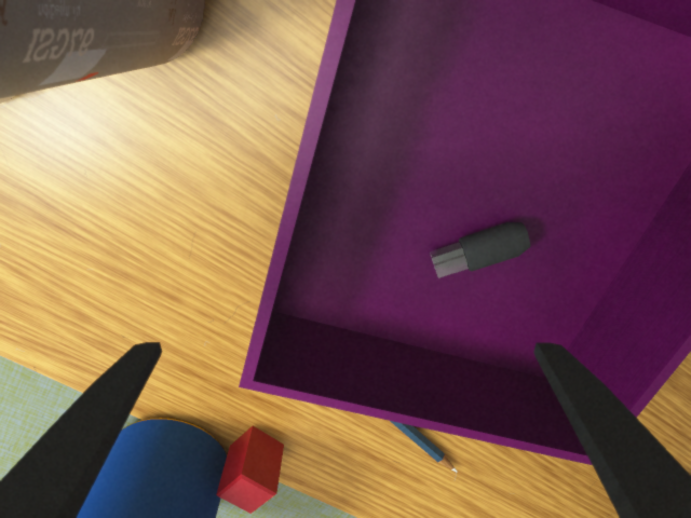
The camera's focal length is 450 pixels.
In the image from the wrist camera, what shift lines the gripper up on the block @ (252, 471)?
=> Left 5.4 cm and down 14.8 cm
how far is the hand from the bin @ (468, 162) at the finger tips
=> Roughly 11.7 cm
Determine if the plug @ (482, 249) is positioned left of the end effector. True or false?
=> False
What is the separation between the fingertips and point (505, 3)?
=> Roughly 14.6 cm
